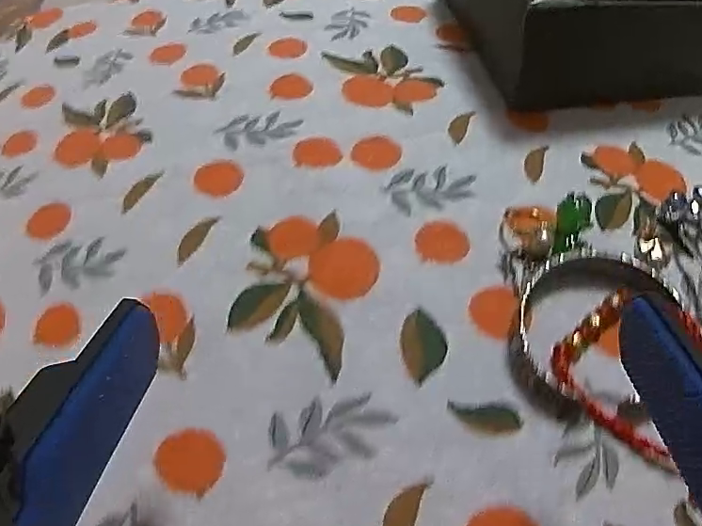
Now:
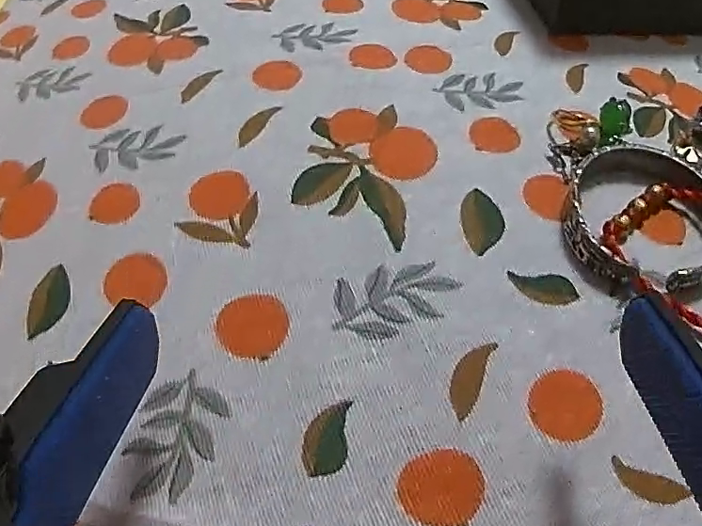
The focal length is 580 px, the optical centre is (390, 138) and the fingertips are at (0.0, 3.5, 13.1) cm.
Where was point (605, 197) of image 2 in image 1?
[558, 310]
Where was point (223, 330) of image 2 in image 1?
[162, 465]
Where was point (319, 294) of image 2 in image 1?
[254, 428]
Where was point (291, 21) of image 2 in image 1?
[236, 111]
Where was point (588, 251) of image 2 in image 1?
[535, 376]
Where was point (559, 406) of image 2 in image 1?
out of view
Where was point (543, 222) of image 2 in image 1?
[489, 342]
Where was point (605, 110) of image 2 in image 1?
[562, 209]
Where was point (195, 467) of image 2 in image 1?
out of view
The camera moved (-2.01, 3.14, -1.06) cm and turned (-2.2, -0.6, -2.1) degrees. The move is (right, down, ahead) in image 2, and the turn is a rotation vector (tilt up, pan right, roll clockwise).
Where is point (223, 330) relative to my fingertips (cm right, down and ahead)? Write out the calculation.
In image 1: (162, 465)
Lens distortion: too large to triangulate
Estimated depth ≈ 15.0 cm
Right of the camera ≈ -4.6 cm
Down from the camera ≈ 5.3 cm
From the fingertips = (right, down, depth) - fingertips = (-4.6, 5.3, 15.0) - (0.0, 3.5, 13.1) = (-4.6, 1.8, 1.9) cm
Is that point where the fingertips would close? no
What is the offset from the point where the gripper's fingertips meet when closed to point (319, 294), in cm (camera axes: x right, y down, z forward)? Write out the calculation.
In image 1: (254, 428)
Lens distortion: too large to triangulate
Estimated depth ≈ 16.2 cm
Right of the camera = (x - centre x) · depth / focal length = (319 - 390) · 16.2 / 580 = -2.0 cm
Down from the camera = (y - centre y) · depth / focal length = (294 - 138) · 16.2 / 580 = 4.4 cm
From the fingertips = (right, down, depth) - fingertips = (-2.0, 4.4, 16.2) - (0.0, 3.5, 13.1) = (-2.0, 0.9, 3.1) cm
Is that point where the fingertips would close? no
